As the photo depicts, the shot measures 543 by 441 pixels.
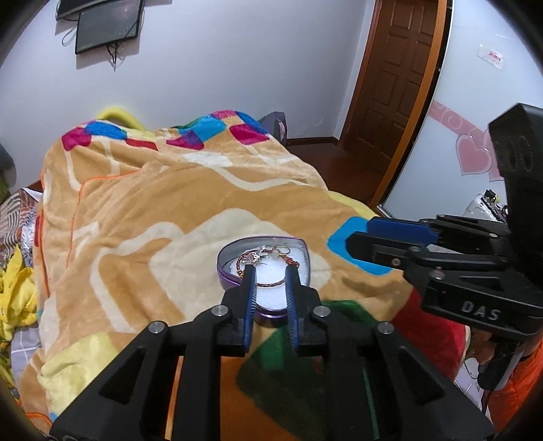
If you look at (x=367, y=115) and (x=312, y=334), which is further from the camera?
(x=367, y=115)

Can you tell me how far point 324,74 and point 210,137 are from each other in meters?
1.509

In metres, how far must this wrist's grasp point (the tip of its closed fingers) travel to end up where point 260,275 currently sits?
0.085

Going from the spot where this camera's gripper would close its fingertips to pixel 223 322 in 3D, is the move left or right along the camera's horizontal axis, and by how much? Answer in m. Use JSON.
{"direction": "left", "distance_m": 0.019}

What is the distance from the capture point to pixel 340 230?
0.296 meters

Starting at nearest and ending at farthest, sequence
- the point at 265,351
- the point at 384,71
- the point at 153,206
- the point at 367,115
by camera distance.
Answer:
the point at 265,351, the point at 153,206, the point at 384,71, the point at 367,115

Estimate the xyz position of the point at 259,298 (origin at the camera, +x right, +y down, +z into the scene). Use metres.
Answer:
(-0.011, 0.073, 0.182)

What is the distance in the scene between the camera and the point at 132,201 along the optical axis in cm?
25.6

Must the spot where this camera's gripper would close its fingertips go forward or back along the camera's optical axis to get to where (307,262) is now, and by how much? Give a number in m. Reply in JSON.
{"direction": "forward", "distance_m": 0.083}

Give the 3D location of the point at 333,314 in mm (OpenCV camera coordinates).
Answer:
(25, 38, 75)

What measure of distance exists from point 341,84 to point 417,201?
1417mm

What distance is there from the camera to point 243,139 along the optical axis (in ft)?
2.124

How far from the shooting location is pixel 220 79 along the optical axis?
3.767 feet

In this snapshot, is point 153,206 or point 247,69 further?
point 247,69

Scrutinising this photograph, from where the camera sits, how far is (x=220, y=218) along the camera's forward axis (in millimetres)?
276

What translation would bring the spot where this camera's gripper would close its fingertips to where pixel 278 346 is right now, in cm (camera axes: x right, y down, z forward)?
(0.6, 8.6, 4.0)

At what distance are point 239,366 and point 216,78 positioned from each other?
1.494m

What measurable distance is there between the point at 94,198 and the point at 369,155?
2.077 m

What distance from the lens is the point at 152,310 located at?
17.5cm

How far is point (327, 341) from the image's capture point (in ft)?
0.206

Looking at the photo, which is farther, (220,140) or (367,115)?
(367,115)

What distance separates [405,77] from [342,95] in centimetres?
72.5

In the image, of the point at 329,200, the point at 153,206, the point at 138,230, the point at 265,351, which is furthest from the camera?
the point at 329,200

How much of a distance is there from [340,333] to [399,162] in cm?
121.7

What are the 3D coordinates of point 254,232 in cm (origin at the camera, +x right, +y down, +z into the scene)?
(-2.4, 1.8, 27.6)

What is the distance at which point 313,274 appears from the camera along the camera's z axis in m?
0.238

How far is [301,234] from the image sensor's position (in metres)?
0.282
